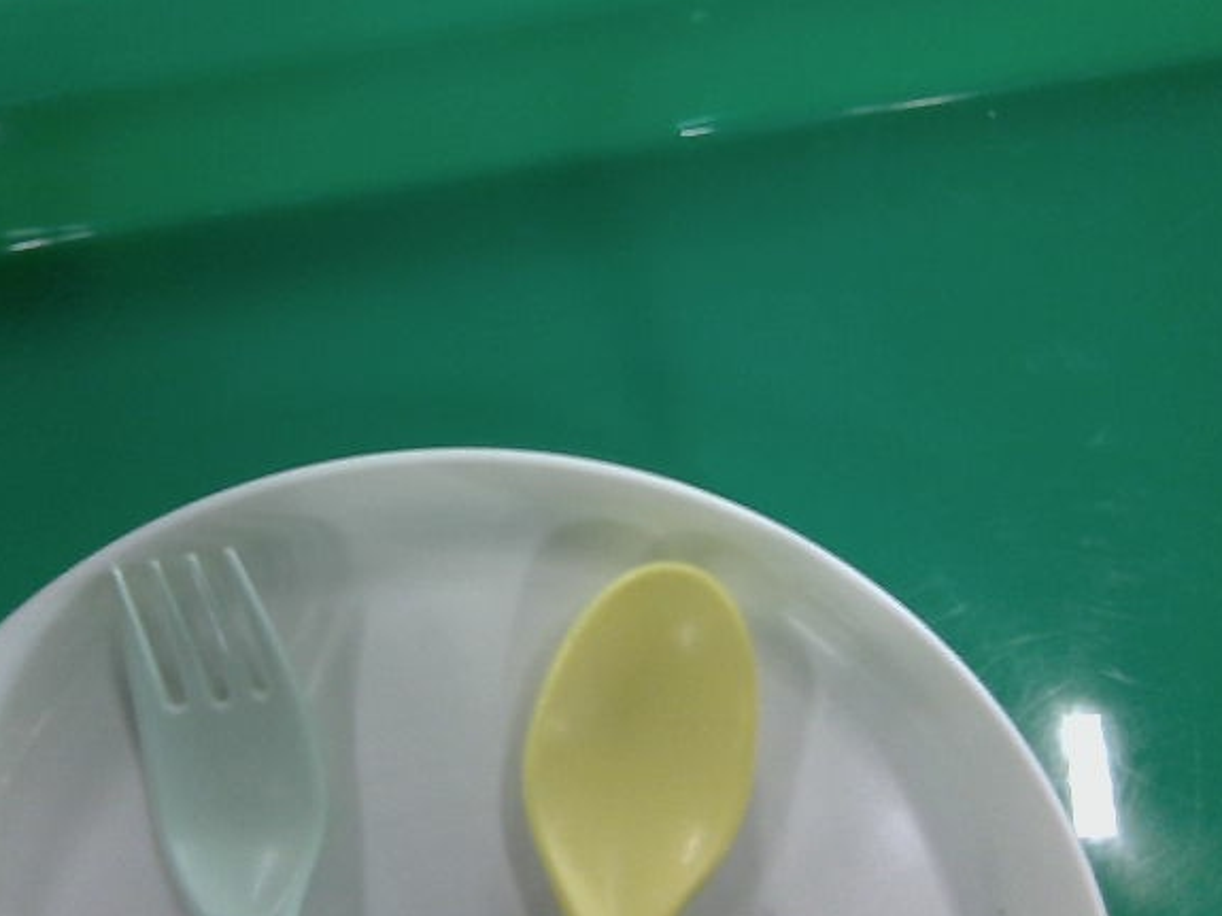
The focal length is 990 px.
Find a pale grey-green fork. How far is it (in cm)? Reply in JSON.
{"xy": [219, 778], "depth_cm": 14.4}
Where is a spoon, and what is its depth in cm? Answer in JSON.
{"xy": [640, 747], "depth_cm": 14.3}
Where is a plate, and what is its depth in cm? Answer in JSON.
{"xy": [421, 566], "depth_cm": 14.5}
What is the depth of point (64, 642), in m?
0.14
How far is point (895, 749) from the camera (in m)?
0.14
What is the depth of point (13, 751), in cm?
14.2
